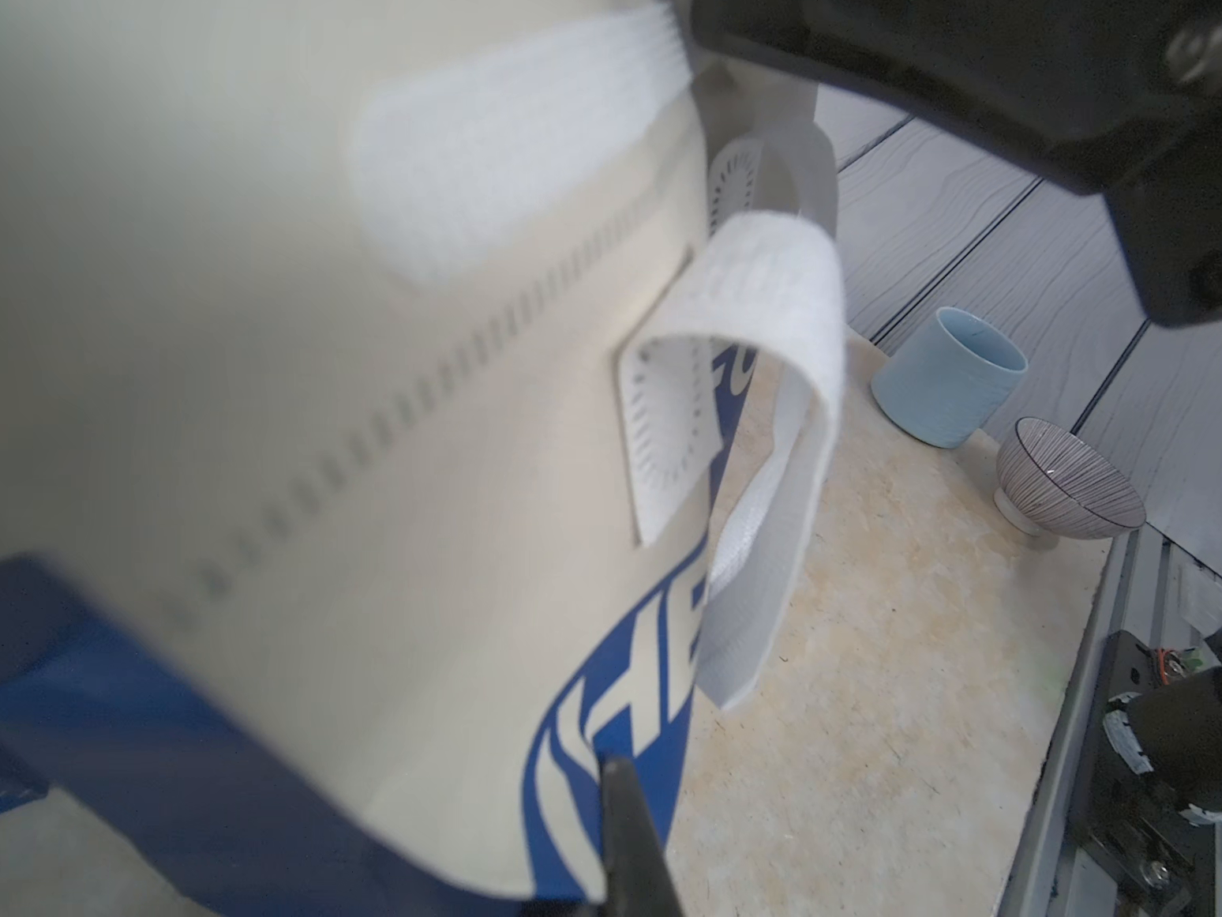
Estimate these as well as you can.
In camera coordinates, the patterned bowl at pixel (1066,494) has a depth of 0.412m.
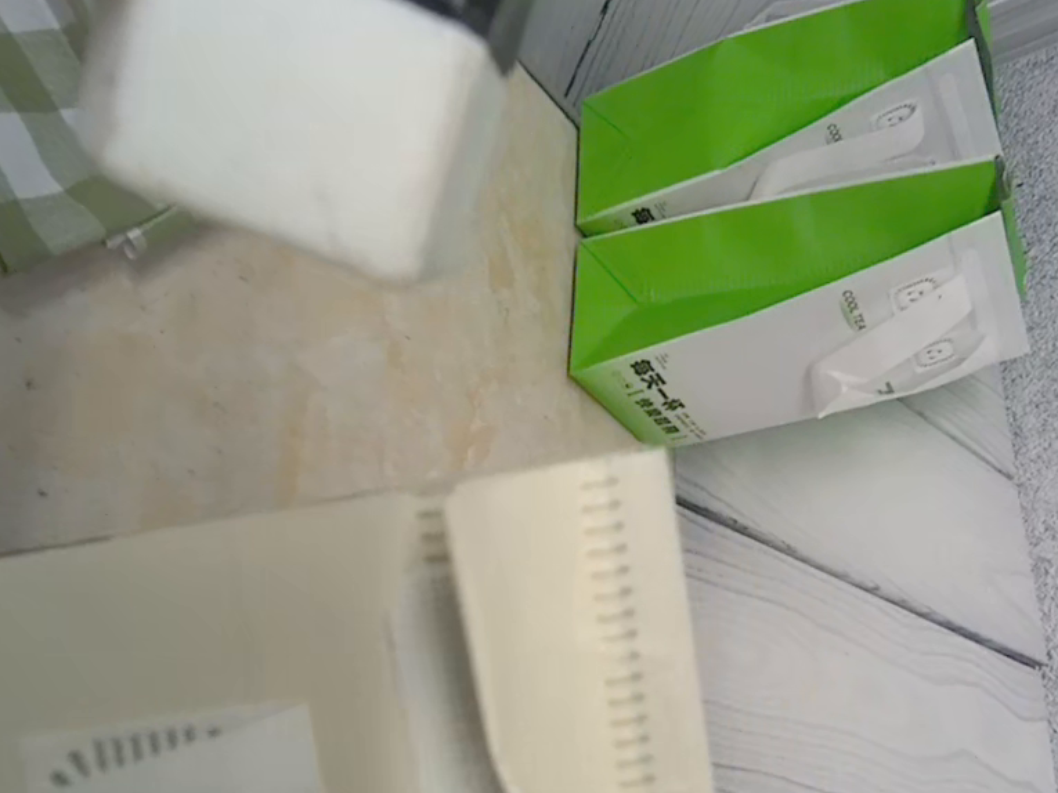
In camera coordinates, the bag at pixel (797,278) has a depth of 0.524m.
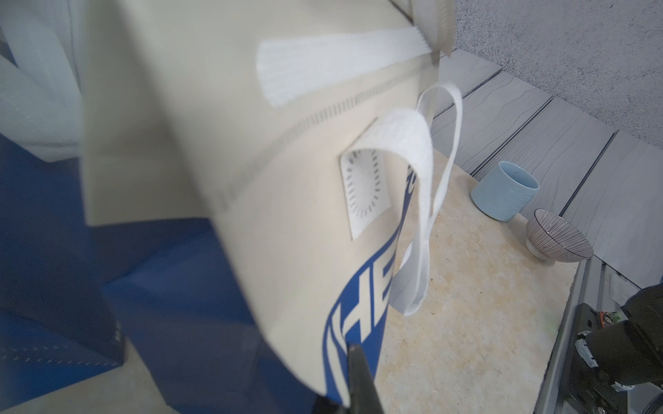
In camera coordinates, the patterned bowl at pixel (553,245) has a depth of 0.417m.
